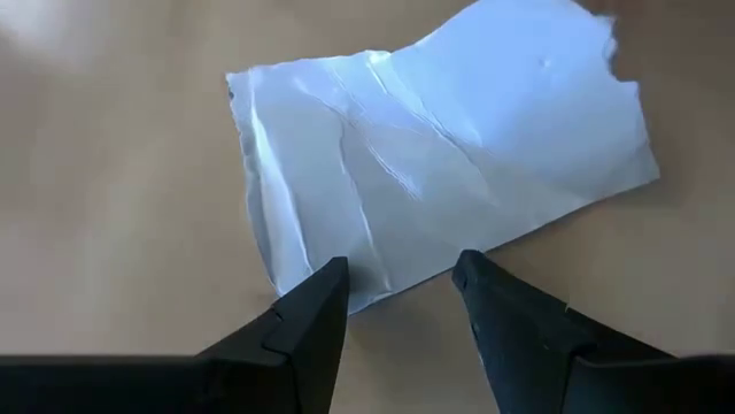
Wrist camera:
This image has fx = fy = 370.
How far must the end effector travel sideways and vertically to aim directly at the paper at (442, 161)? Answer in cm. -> right by 1.1 centimetres, up by 3.1 centimetres
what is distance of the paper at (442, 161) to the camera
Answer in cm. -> ~10.9 centimetres
